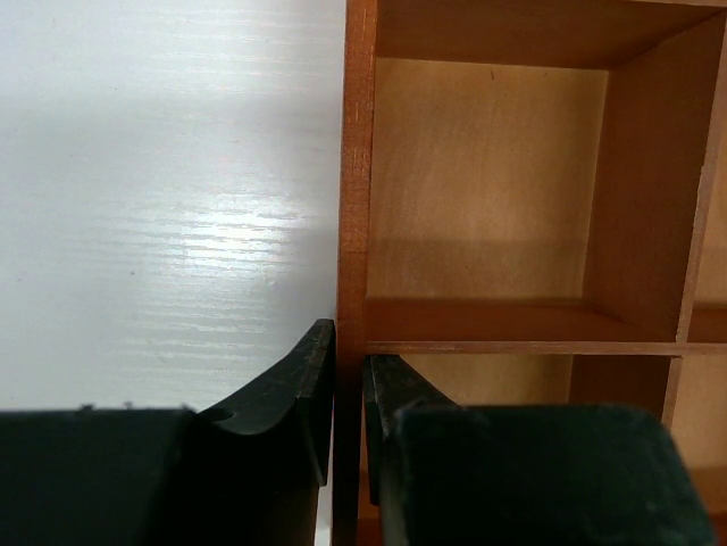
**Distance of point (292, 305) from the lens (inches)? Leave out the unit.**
7.6

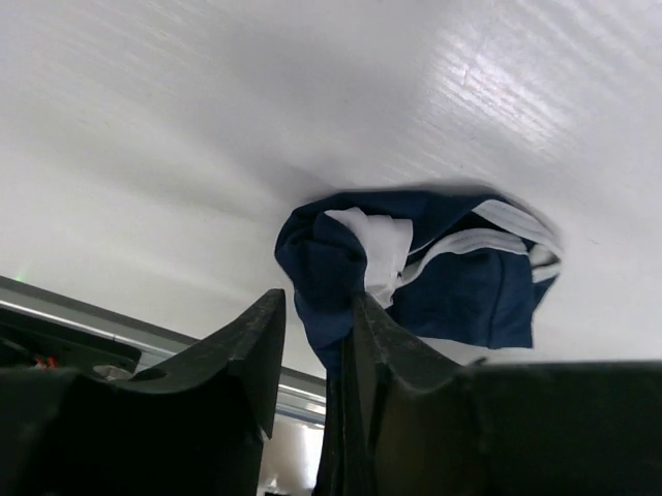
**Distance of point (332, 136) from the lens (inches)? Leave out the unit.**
5.6

